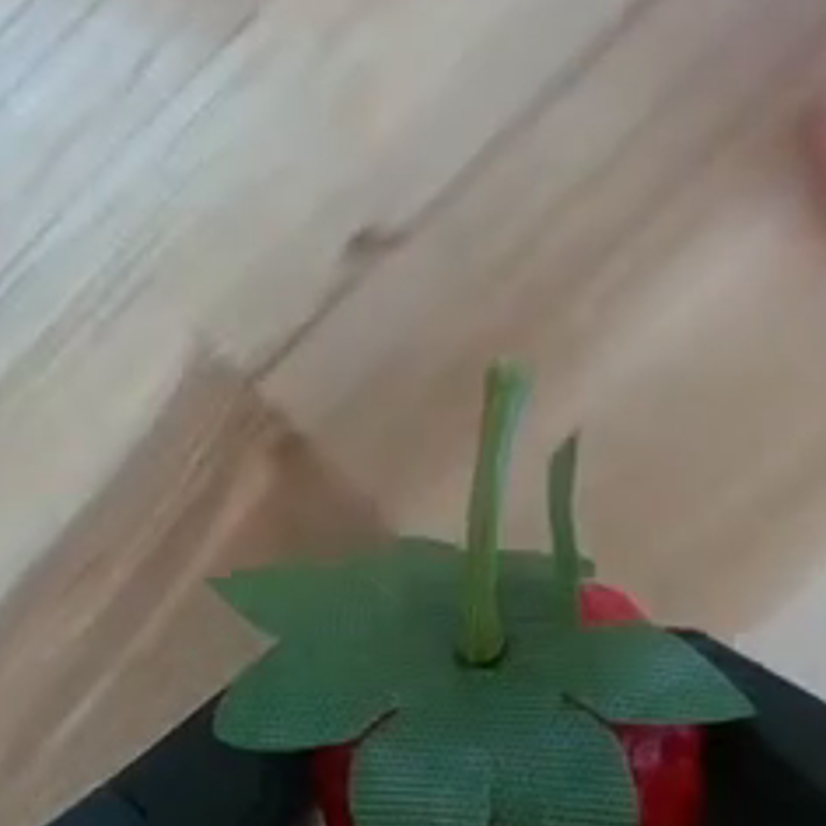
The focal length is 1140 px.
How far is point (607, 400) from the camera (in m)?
0.16
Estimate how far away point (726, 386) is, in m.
0.16
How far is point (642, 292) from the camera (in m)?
0.16
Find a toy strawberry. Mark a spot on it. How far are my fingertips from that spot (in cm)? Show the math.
Where the fingertips would meet: pixel (487, 690), depth ≈ 11.0 cm
Toy strawberry: pixel (477, 687), depth ≈ 8.7 cm
Ahead = object depth - fingertip depth = 8.7 - 11.0 = -2.3 cm
Right of the fingertips ≈ -0.3 cm
Down from the fingertips ≈ -0.4 cm
Distance = √(ahead² + right² + down²) = √((-2.3)² + (-0.3)² + (-0.4)²) = 2.4 cm
